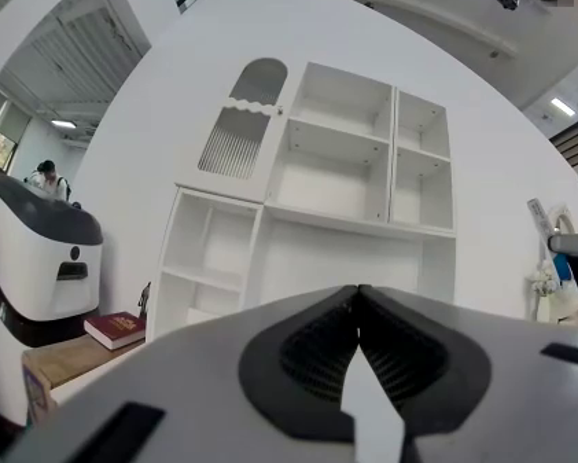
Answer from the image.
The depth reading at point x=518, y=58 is 177 centimetres.
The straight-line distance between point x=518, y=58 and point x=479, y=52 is 112 centimetres.
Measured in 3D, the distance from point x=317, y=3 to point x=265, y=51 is 84 centimetres.
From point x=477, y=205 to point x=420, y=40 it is 146 centimetres.
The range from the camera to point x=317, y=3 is 113 centimetres.
